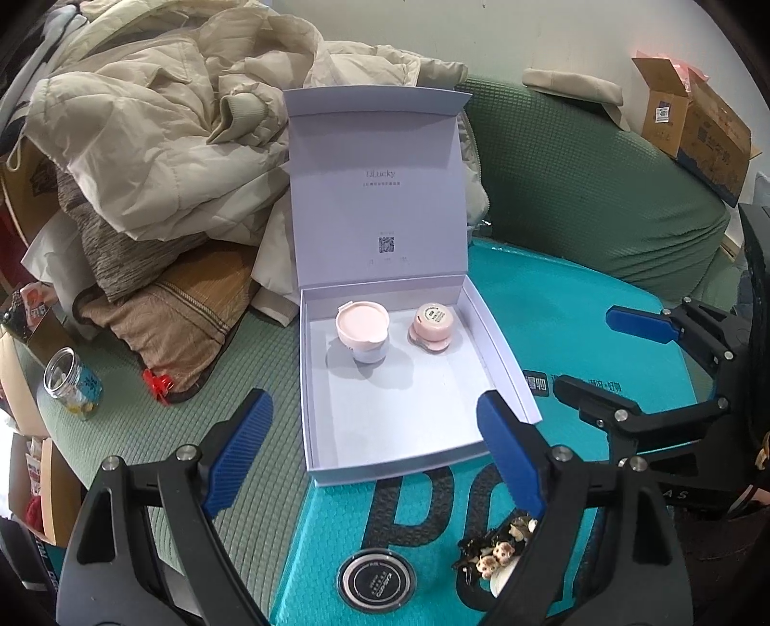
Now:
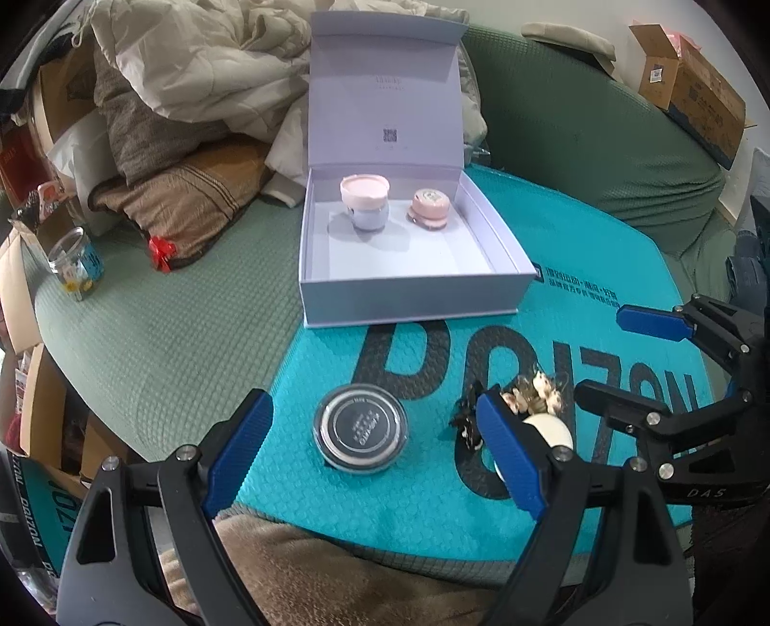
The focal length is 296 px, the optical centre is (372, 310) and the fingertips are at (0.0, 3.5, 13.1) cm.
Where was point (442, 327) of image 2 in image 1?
[446, 473]
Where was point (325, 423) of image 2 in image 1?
[346, 582]
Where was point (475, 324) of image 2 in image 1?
[478, 465]
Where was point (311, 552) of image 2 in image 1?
out of view
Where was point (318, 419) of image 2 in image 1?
[339, 579]
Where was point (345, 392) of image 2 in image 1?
[360, 557]
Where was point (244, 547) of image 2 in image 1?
out of view
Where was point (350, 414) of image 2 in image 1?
[366, 575]
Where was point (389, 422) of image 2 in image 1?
[400, 578]
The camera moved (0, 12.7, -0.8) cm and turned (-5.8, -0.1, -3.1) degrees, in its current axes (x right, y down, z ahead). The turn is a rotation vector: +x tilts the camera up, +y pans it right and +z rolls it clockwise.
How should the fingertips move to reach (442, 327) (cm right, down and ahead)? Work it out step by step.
Same point in image 1: (446, 473)
Lens distortion: too large to triangulate
Depth ≈ 28.7 cm
Right of the camera = (x - centre x) * depth / focal length = (442 - 372) * 28.7 / 296 = 6.8 cm
Down from the camera = (y - centre y) * depth / focal length = (327 - 310) * 28.7 / 296 = 1.6 cm
From the fingertips = (right, down, depth) - fingertips = (6.8, 1.6, 28.7) - (0.0, 3.5, 13.1) = (6.8, -1.9, 15.6) cm
Between the fingers? no
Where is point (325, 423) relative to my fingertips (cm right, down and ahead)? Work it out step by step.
Same point in image 1: (346, 582)
Lens distortion: too large to triangulate
Depth ≈ 18.8 cm
Right of the camera ≈ -3.2 cm
Down from the camera ≈ 7.6 cm
From the fingertips = (right, down, depth) - fingertips = (-3.2, 7.6, 18.8) - (0.0, 3.5, 13.1) = (-3.2, 4.1, 5.7) cm
Between the fingers? no
